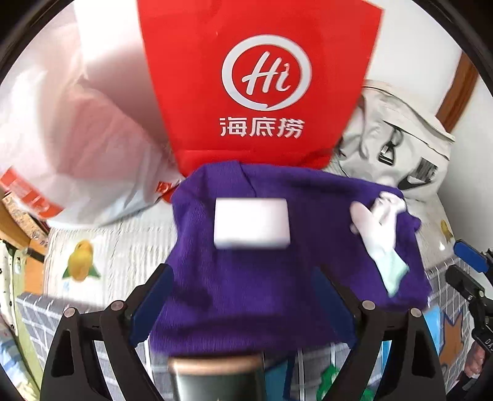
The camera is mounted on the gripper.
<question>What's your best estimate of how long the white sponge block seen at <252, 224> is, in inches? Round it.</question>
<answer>3 inches.</answer>
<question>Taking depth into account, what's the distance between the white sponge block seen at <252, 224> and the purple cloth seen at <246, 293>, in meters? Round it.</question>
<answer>0.08 meters.</answer>
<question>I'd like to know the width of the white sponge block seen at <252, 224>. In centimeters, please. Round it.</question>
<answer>6 centimeters.</answer>
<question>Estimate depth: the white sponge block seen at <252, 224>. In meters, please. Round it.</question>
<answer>0.20 meters.</answer>
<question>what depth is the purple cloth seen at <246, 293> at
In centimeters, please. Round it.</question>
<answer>19 centimeters.</answer>
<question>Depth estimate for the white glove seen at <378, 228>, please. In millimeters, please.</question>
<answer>191 millimeters.</answer>
